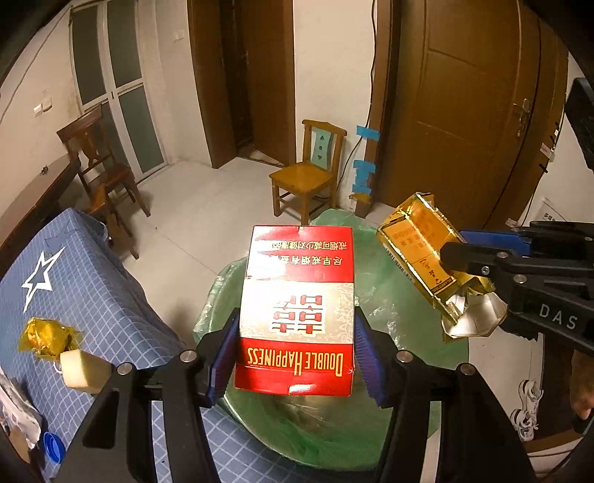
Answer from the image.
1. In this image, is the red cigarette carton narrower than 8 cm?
yes
